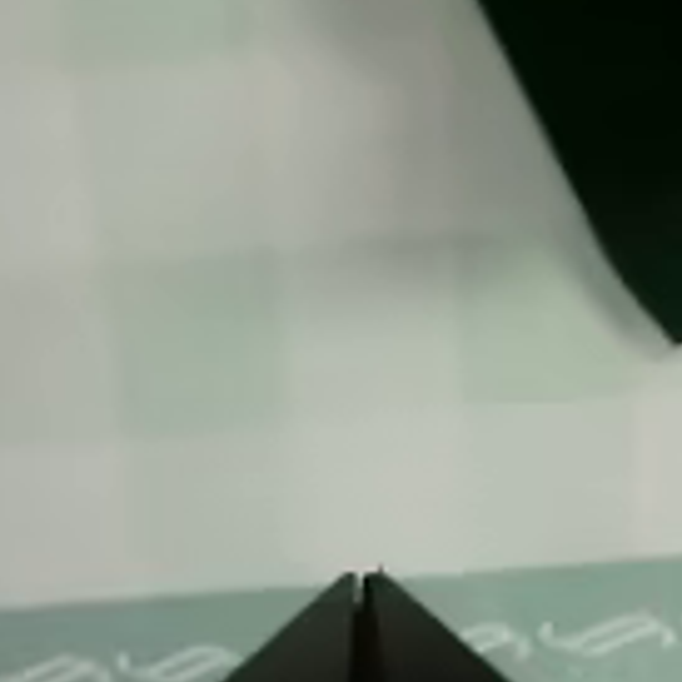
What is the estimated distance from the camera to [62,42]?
25.8 cm

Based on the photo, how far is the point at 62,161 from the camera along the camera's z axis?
0.870 ft

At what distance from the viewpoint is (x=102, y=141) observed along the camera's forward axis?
0.865 feet

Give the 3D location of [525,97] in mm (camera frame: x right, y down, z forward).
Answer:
(41, -54, 257)

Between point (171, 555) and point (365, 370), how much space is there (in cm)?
7.0

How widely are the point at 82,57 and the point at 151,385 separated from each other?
3.07 inches

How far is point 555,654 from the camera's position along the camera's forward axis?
0.290 m

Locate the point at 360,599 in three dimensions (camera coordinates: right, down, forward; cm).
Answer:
(0.3, 4.1, 17.9)

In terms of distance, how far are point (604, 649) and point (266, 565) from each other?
0.089 meters

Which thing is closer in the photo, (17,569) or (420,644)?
(420,644)

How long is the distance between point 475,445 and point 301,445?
43mm

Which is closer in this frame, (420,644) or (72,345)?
(420,644)

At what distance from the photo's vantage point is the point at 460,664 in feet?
0.495

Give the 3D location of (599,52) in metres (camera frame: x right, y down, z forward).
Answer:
(0.057, -0.063, 0.253)

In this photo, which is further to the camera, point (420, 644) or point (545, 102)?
point (545, 102)

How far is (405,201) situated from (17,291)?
0.095 metres

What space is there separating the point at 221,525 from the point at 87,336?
0.191ft

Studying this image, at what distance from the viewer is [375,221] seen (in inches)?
10.49

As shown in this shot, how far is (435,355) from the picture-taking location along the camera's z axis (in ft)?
0.899

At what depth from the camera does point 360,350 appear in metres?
0.274

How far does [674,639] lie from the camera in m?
0.288
